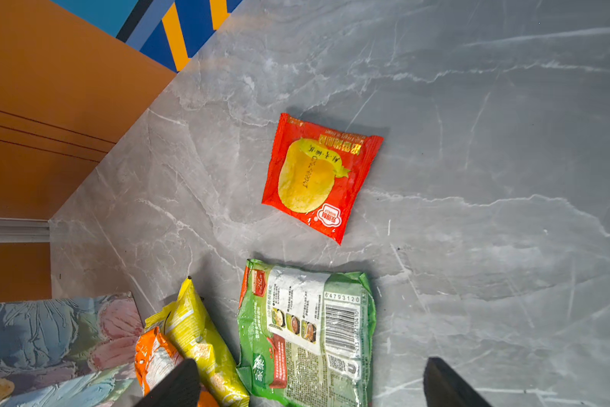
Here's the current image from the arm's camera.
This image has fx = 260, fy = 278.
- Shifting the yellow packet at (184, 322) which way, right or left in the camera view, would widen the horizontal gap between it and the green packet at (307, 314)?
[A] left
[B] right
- [A] left
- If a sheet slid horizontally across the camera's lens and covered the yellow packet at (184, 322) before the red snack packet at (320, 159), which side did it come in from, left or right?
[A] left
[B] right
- [A] left
